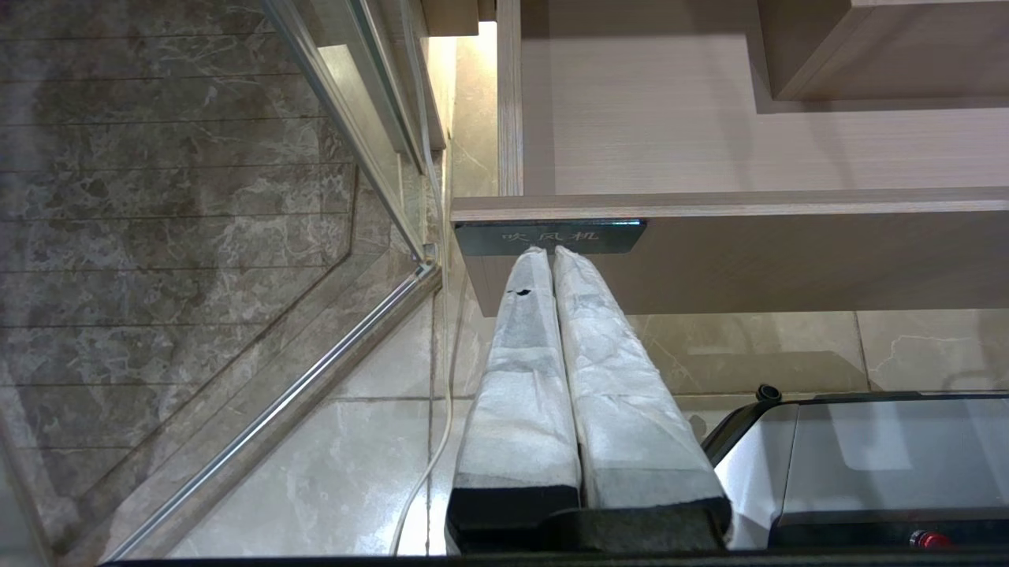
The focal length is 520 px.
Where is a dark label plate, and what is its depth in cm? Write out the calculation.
Location: (590, 237)
Endpoints: (458, 239), (640, 236)
Span in pixels = √((640 − 458)² + (239 − 236)²) = 182 px
Actual span ≈ 9.7 cm
Distance = focal length × actual span / span in pixels = 520 × 9.7 / 182 = 27.7 cm
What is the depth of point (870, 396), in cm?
42.1
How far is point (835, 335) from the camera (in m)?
0.655
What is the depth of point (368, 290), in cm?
64.1
